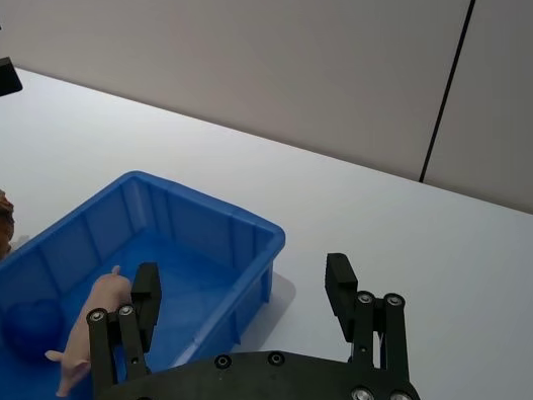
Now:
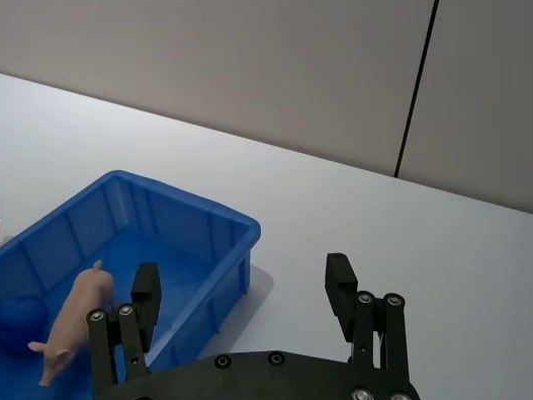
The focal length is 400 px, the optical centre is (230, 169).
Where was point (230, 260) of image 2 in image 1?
[254, 269]
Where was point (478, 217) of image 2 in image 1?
[510, 226]
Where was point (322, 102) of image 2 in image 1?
[345, 103]
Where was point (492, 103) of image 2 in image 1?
[528, 107]
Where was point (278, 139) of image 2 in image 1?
[298, 140]
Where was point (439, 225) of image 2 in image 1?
[468, 234]
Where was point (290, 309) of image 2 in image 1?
[314, 319]
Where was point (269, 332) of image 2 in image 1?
[292, 344]
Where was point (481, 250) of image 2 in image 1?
[514, 262]
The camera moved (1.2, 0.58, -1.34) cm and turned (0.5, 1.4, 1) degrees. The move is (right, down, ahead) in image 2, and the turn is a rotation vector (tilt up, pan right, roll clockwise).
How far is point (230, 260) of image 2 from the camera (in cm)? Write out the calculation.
Same point in image 1: (254, 269)
Lens distortion: small
With the camera's turn undone = (254, 269) rotated by (-0.5, -1.4, -1) degrees = (246, 272)
Parallax in x = 246 - 230 = 16 px
Pixels from centre = 246 - 230 = 16 px
Depth = (focal length × move right - pixels from centre × move ahead) / parallax = (400 × 1.2 - 16 × (-1.34)) / 16 = (480 - (-21.44)) / 16 = 501.44 / 16 = 31.3 cm
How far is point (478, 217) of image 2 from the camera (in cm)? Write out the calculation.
Same point in image 1: (510, 226)
Lens distortion: small
With the camera's turn undone = (510, 226) rotated by (-0.5, -1.4, -1) degrees = (497, 224)
Parallax in x = 497 - 478 = 19 px
Pixels from centre = 497 - 230 = 267 px
Depth = (focal length × move right - pixels from centre × move ahead) / parallax = (400 × 1.2 - 267 × (-1.34)) / 19 = (480 - (-357.78)) / 19 = 837.78 / 19 = 44.1 cm
